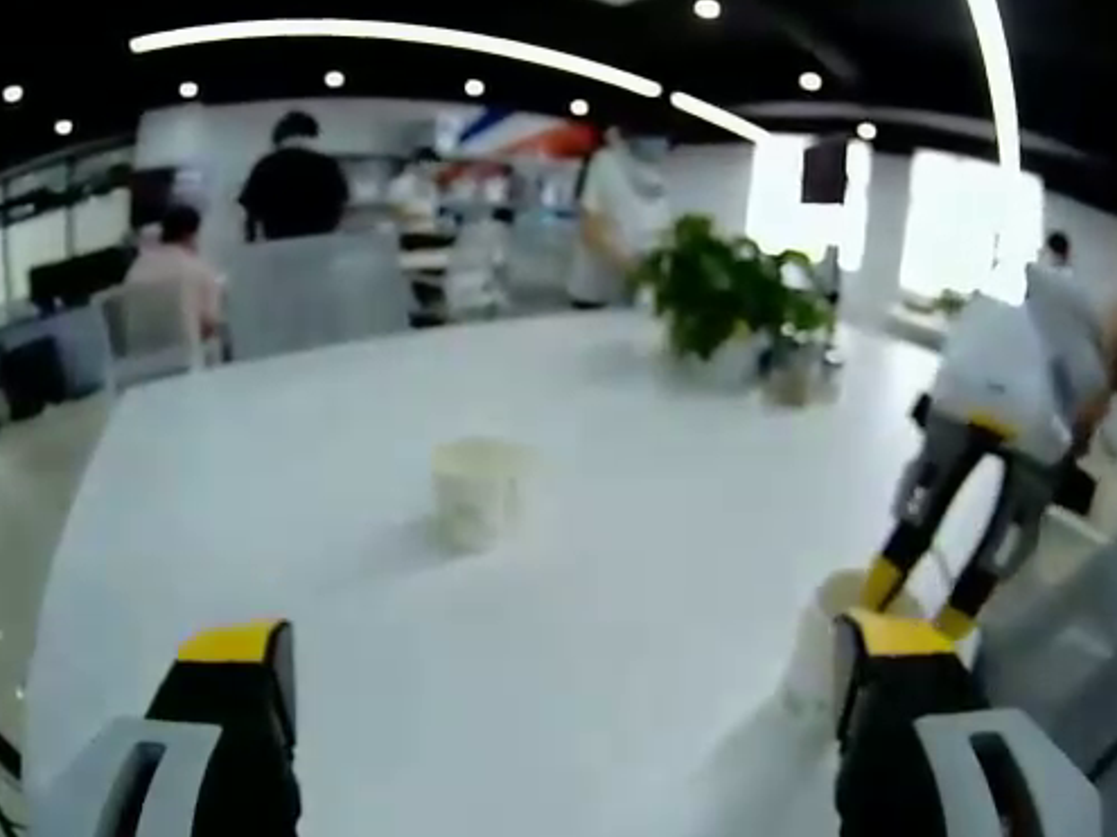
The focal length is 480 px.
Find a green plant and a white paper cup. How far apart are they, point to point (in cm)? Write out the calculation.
Green plant: at (720, 287), depth ≈ 72.4 cm
White paper cup: at (481, 472), depth ≈ 38.7 cm
Difference across the image ≈ 41.6 cm
Depth difference = 72.4 - 38.7 = 33.7 cm
Total distance = √(difference across the image² + depth difference²) = √(41.6² + 33.7²) = 53.5 cm
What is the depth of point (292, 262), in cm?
94.4
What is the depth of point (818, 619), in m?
0.22
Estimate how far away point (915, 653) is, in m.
0.07
